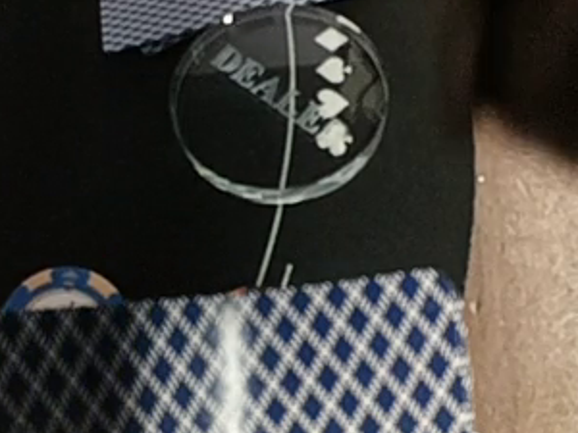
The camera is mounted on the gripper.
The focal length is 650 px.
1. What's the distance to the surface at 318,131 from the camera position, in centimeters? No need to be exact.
Roughly 17 cm.
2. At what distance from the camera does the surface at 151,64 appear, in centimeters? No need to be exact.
Roughly 19 cm.
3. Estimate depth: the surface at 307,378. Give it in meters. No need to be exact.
Roughly 0.07 m.
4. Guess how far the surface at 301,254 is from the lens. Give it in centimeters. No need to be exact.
Roughly 17 cm.
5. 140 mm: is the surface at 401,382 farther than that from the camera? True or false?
False.
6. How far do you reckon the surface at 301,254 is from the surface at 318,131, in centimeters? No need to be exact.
Roughly 3 cm.
